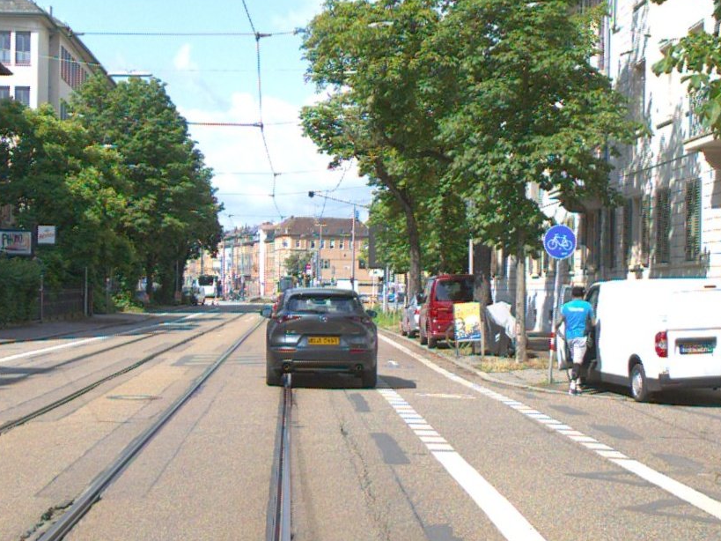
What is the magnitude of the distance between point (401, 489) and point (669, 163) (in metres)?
24.3

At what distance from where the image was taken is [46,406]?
18185 millimetres

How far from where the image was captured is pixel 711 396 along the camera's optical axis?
76.2 ft

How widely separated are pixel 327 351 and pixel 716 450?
815cm

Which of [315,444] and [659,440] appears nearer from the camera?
[315,444]

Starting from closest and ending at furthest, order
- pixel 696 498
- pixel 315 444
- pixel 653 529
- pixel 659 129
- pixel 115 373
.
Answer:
pixel 653 529 → pixel 696 498 → pixel 315 444 → pixel 115 373 → pixel 659 129

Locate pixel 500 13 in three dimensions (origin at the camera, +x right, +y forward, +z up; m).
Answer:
(3.50, 35.69, 6.11)

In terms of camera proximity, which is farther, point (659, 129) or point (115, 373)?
point (659, 129)

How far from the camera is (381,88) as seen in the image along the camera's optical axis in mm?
33865

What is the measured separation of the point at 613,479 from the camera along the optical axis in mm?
11965

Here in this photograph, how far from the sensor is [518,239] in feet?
99.9

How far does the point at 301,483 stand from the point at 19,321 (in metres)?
47.0

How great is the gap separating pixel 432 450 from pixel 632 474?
2.21 metres

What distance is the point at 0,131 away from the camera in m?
70.5

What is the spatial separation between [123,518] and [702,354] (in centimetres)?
1459

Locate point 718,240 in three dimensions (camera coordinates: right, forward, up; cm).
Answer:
(751, 3001, 61)

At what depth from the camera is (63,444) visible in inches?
537

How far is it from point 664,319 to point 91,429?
34.1ft

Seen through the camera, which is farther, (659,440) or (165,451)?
(659,440)

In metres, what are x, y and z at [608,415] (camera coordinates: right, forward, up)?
(3.22, 18.49, -1.79)

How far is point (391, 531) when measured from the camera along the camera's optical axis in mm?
9084

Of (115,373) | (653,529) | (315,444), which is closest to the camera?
(653,529)

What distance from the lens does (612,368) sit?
963 inches
